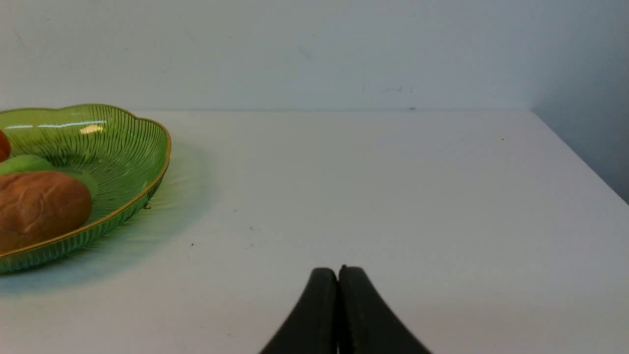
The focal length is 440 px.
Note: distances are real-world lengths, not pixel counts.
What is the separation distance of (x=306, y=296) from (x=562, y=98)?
0.61 meters

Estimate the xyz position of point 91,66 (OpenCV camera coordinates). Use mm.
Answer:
(-285, -146, 549)

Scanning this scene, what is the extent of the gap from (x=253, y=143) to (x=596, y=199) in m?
0.36

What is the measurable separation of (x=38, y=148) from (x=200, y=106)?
190 millimetres

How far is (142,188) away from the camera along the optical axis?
0.42 m

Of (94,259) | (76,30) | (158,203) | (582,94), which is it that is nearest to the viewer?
(94,259)

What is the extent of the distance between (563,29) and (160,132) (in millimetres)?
485

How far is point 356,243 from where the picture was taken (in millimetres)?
370

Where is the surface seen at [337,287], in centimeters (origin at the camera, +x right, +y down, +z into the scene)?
(0.3, 2.3, 10.1)

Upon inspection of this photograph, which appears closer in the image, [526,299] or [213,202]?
[526,299]

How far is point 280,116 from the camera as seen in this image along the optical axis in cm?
57.5

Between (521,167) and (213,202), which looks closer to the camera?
(213,202)

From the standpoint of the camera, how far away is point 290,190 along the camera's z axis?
1.424ft

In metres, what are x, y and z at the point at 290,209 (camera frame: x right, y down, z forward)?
(-0.030, 0.023, 0.408)

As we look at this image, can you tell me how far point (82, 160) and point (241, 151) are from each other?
166mm

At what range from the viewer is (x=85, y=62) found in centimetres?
54.6

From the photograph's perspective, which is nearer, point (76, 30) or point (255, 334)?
point (255, 334)

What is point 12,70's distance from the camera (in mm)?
547

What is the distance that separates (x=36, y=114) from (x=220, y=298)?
325 mm

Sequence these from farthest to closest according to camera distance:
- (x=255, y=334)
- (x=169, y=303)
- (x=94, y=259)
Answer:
(x=94, y=259)
(x=169, y=303)
(x=255, y=334)

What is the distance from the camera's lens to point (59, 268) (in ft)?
1.12

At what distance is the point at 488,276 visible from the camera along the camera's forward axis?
0.34 meters

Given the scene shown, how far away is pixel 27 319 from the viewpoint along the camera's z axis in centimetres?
30.1
